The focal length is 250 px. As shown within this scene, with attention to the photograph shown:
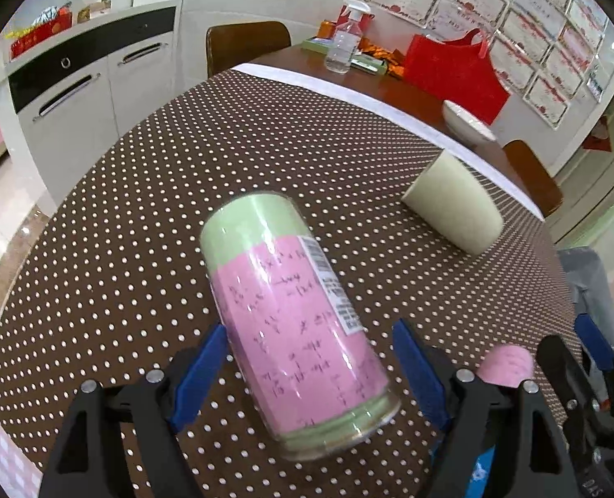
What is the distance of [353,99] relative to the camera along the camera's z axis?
415mm

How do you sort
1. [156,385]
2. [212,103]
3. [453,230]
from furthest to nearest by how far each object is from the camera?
[212,103]
[453,230]
[156,385]

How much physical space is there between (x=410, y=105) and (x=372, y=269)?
528mm

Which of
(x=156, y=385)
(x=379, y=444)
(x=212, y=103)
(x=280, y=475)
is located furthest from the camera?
(x=212, y=103)

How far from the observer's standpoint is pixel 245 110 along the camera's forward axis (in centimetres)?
30.3

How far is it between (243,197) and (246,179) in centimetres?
10.6

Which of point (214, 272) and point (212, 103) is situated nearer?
point (214, 272)

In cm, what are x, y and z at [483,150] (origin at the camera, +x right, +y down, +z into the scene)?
(47.9, -27.2, 53.4)

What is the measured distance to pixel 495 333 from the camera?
209mm

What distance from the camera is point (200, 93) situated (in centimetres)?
31.2

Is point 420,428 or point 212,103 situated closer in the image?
point 420,428

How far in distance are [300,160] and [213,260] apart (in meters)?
0.18

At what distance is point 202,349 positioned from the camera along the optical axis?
0.295 feet

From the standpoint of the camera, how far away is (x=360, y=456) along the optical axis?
0.12m

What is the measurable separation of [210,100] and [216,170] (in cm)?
16.7

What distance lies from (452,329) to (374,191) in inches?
6.50

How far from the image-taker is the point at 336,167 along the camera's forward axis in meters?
0.28

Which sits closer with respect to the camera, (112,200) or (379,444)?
(379,444)

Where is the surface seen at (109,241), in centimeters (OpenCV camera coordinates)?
(-16.0, -0.7, 16.0)

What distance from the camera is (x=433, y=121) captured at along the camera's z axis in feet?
1.68

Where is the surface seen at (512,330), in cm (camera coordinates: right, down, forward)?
(24.6, 9.5, 21.8)

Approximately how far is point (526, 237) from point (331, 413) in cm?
49.3

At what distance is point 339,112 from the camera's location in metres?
0.36
